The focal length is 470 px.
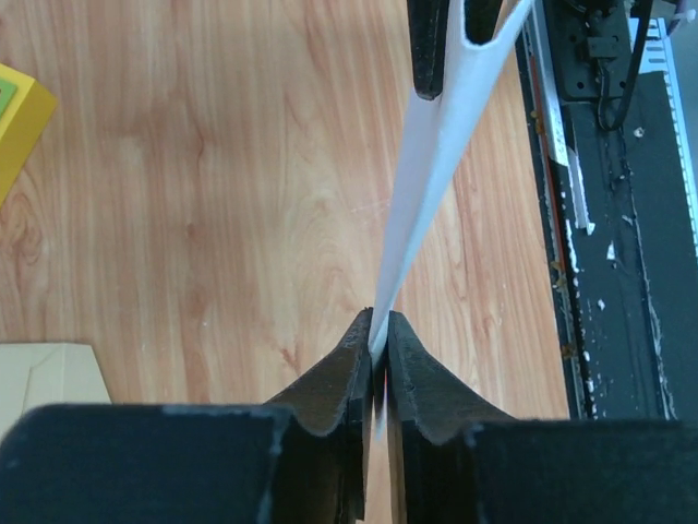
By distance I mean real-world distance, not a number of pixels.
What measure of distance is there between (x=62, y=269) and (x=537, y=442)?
1.131ft

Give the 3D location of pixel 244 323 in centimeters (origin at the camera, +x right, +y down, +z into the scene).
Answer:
(-7.0, 4.2, 32.6)

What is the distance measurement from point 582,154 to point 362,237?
0.649ft

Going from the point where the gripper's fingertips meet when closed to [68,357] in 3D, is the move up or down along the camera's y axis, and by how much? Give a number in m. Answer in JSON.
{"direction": "down", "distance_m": 0.041}

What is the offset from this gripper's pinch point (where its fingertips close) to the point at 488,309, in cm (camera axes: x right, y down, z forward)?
(9.5, 1.7, 20.0)

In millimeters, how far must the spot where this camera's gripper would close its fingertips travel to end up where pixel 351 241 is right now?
195

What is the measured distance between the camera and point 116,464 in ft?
0.11

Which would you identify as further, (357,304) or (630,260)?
(630,260)

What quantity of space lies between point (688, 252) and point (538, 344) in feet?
0.52

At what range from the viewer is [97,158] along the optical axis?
32.5cm

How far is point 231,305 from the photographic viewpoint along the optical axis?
326 millimetres

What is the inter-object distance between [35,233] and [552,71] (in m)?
0.40

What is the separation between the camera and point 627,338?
36.1cm

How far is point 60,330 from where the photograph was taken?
1.020 feet

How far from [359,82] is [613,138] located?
0.21 meters

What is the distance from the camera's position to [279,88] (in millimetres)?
345

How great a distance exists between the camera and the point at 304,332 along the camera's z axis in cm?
33.0

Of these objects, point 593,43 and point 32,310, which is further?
point 593,43

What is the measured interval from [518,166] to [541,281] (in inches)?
3.63

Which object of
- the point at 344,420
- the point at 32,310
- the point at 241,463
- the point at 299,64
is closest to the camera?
the point at 241,463

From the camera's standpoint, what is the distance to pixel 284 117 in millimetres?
344

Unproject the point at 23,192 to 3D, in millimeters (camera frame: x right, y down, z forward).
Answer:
(-208, -44, 317)

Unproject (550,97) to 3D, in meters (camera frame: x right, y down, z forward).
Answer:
(0.165, -0.135, 0.374)

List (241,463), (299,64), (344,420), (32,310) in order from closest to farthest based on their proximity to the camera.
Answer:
1. (241,463)
2. (344,420)
3. (32,310)
4. (299,64)

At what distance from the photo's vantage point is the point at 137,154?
12.92 inches

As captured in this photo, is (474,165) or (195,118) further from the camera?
(474,165)

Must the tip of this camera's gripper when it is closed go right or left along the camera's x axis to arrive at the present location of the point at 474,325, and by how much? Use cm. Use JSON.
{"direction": "right", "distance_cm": 8.5}
